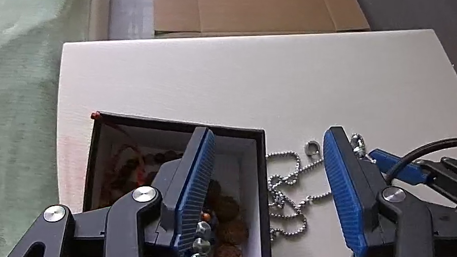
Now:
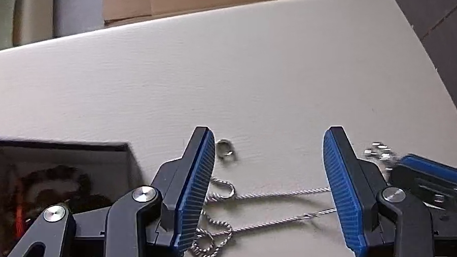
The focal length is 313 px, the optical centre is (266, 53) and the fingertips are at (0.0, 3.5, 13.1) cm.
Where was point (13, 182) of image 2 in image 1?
[125, 160]
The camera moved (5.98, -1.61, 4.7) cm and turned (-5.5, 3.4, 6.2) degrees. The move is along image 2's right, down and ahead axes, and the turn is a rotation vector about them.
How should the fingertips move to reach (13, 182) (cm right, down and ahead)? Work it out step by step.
Match in image 1: (125, 160)
Lens distortion: too large to triangulate
Depth by eye: about 12.9 cm
Right of the camera: about -15.1 cm
Down from the camera: about 7.7 cm
From the fingertips = (right, down, depth) - fingertips = (-15.1, 7.7, 12.9) - (0.0, 3.5, 13.1) = (-15.1, 4.2, -0.2) cm
Between the fingers? no
